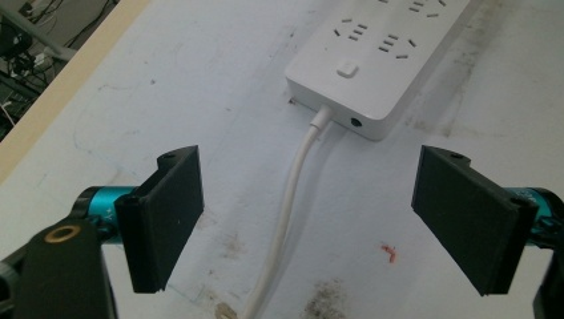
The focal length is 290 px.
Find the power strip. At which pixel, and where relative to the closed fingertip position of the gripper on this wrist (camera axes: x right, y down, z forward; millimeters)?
(373, 60), offset (54, -72, 92)

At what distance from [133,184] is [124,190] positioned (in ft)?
0.622

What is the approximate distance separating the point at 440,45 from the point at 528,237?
173 mm

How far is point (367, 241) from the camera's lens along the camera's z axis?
186 millimetres

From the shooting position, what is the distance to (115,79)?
12.40 inches

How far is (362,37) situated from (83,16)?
6.338ft

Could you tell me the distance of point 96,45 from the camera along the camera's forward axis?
14.57 inches

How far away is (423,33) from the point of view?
20.3cm

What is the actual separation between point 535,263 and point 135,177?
0.290m

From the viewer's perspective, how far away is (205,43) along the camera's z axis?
0.985 ft

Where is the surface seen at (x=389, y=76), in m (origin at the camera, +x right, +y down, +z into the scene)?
(0.073, -0.057, 0.196)

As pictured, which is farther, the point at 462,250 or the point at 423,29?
the point at 423,29

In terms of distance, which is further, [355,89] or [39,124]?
[39,124]

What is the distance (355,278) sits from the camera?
0.586ft

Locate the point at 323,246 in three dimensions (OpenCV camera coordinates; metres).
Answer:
(0.027, 0.057, 0.191)

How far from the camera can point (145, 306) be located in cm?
20.5

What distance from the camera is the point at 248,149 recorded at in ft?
0.772
